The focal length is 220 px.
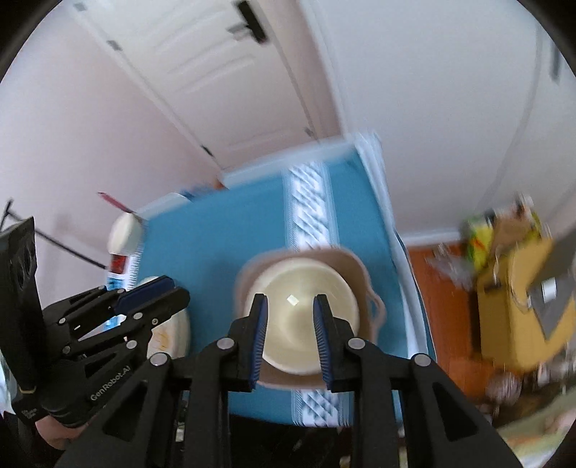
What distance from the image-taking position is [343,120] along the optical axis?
1.465ft

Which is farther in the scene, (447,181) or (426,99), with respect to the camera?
(447,181)

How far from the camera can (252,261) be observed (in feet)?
1.129

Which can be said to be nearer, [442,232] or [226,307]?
[226,307]

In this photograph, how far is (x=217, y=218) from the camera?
41.4cm

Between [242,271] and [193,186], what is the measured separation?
1.332 meters

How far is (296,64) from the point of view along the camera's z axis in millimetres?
916

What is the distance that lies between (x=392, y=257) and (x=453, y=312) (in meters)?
0.866

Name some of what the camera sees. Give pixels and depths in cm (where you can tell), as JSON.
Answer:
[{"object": "blue tablecloth", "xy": [216, 252], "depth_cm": 37.9}, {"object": "cream bowl", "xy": [306, 306]}, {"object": "tan handled dish", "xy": [355, 268], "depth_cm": 22.7}]

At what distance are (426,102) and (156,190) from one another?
1.331 m

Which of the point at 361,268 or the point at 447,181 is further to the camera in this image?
the point at 447,181

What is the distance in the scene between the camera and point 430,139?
0.444 m

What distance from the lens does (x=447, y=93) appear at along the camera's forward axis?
30.4cm

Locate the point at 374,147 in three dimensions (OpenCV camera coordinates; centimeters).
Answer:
(12.7, -14.1, 28.3)

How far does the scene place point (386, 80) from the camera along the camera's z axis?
327 mm

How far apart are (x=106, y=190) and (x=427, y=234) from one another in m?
1.562

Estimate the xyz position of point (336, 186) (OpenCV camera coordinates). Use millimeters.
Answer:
(79, -94, 347)

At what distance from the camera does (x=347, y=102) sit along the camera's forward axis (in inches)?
15.69
